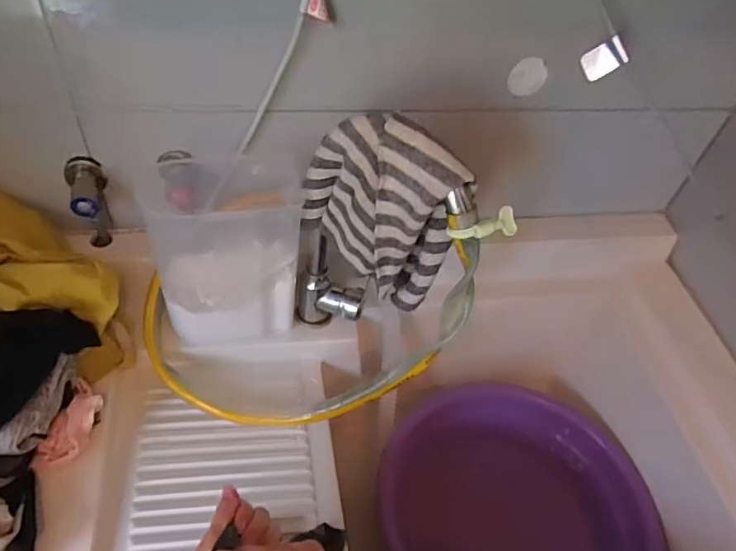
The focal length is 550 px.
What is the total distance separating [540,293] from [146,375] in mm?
577

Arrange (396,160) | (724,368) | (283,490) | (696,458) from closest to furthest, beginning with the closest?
(396,160)
(283,490)
(696,458)
(724,368)

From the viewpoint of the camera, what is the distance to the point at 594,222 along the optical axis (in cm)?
79.2

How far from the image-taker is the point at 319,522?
551 millimetres

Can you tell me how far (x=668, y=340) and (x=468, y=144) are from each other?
0.366 metres

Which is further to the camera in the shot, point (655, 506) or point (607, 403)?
point (607, 403)

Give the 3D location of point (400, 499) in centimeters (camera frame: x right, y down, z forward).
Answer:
(3.8, 28.2, 66.9)

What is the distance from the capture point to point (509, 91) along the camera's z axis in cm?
66.5

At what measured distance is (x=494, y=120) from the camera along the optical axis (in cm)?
70.4

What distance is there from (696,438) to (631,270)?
9.03 inches

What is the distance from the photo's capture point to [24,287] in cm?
56.5

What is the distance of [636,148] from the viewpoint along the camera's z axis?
2.435ft

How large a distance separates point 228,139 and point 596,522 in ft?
2.140

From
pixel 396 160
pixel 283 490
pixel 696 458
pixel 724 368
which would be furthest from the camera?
pixel 724 368

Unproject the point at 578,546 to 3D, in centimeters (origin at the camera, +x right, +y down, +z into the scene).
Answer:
(26.0, 34.0, 67.3)

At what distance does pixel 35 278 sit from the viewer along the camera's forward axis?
570mm

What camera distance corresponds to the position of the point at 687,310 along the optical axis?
2.525 ft

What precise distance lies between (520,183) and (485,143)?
0.134 m

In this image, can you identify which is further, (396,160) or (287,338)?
(287,338)

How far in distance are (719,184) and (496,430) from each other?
430mm

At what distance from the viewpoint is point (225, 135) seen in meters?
0.647

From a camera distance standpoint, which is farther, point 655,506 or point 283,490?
point 655,506

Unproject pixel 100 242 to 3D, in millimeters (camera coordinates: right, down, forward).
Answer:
(-340, -39, 687)
